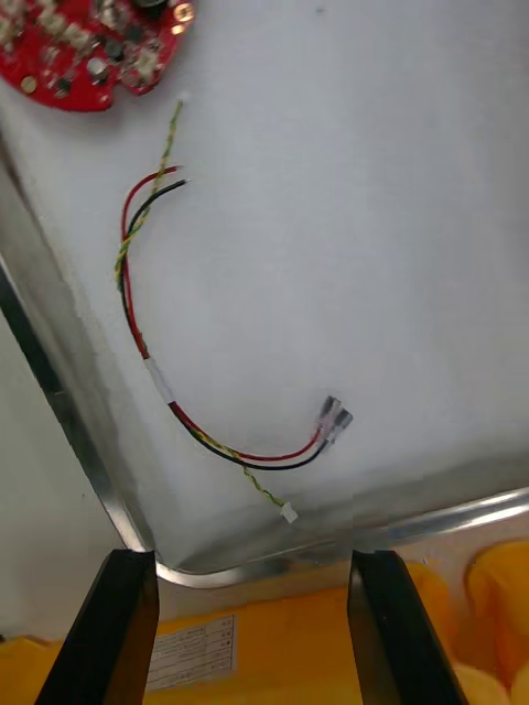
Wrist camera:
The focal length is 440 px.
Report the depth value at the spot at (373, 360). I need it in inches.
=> approximately 7.8 in
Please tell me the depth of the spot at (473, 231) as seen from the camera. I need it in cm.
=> approximately 18.3 cm
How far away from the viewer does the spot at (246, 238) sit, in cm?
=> approximately 19.4 cm
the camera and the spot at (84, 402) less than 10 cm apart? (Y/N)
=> N
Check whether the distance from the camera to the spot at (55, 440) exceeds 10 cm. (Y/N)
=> Y
